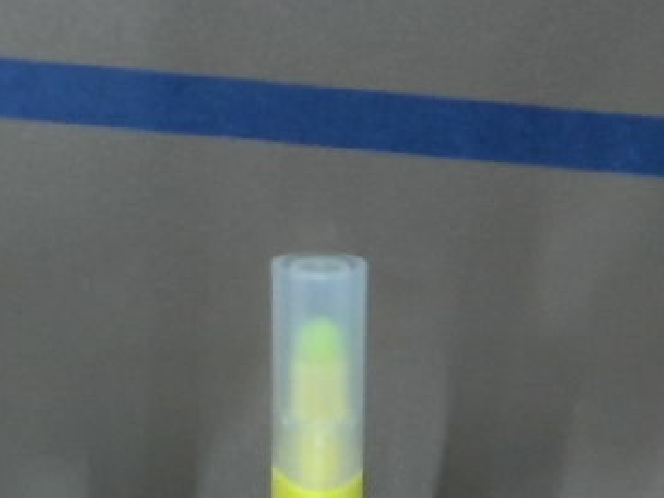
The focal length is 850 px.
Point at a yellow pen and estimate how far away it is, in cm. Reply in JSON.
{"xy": [321, 288], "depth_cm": 13.9}
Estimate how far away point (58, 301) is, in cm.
14.9
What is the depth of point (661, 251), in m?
0.147
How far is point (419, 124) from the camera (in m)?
0.144
